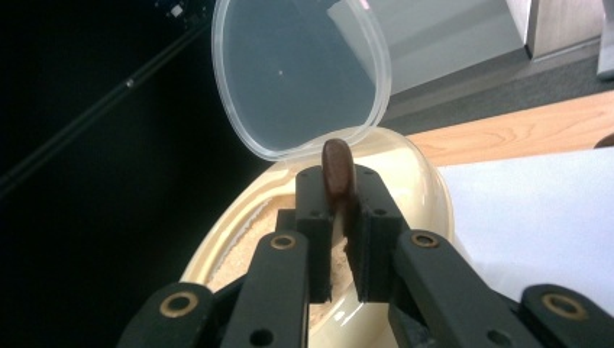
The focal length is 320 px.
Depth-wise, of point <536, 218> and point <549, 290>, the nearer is point <549, 290>.
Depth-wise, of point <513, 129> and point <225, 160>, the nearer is point <513, 129>.
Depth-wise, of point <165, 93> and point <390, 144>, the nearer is point <390, 144>.
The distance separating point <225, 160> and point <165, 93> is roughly 33.5cm.
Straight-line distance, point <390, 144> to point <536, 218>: 16.3cm.
